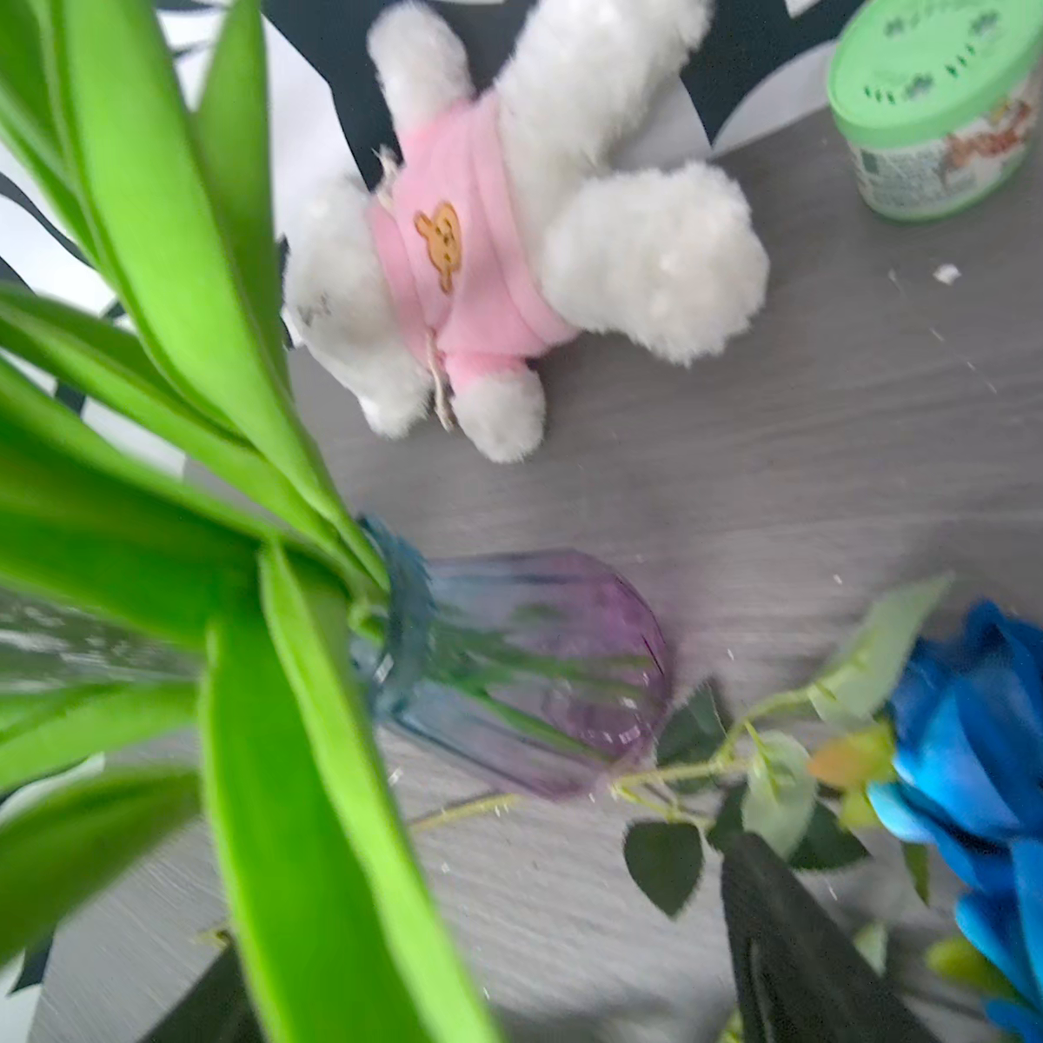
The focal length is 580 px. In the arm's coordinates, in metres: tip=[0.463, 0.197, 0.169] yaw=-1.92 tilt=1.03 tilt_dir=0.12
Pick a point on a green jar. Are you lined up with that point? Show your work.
Green jar: at (933, 84)
Going straight down, the gripper lands at: (807, 829)
Offset right in the picture ≈ 0.088 m
Offset up in the picture ≈ 0.219 m
Picture right, in the arm's axes = (cos(yaw), sin(yaw)) = (cos(-1.92), sin(-1.92)) = (-0.342, -0.940)
Picture up, in the arm's axes = (-sin(yaw), cos(yaw)) = (0.940, -0.342)
Move = offset right × picture right + offset up × picture up = 0.088 × (-0.342, -0.940) + 0.219 × (0.940, -0.342) = (0.176, -0.158) m
Goal = tip + move = (0.463, 0.197) + (0.176, -0.158) = (0.639, 0.039) m
Distance to move = √(0.176² + (-0.158)²) = 0.237 m
Lined up (within 0.02 m)? 0.237 ≥ 0.02, so no
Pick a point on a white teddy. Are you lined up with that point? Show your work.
White teddy: at (504, 248)
Going straight down, the gripper lands at: (807, 829)
Offset right in the picture ≈ -0.088 m
Offset up in the picture ≈ 0.237 m
Picture right, in the arm's axes = (cos(yaw), sin(yaw)) = (cos(-1.92), sin(-1.92)) = (-0.342, -0.940)
Picture up, in the arm's axes = (-sin(yaw), cos(yaw)) = (0.940, -0.342)
Move = offset right × picture right + offset up × picture up = -0.088 × (-0.342, -0.940) + 0.237 × (0.940, -0.342) = (0.253, 0.002) m
Goal = tip + move = (0.463, 0.197) + (0.253, 0.002) = (0.716, 0.199) m
Distance to move = √(0.253² + 0.002²) = 0.253 m
Lined up (within 0.02 m)? 0.253 ≥ 0.02, so no
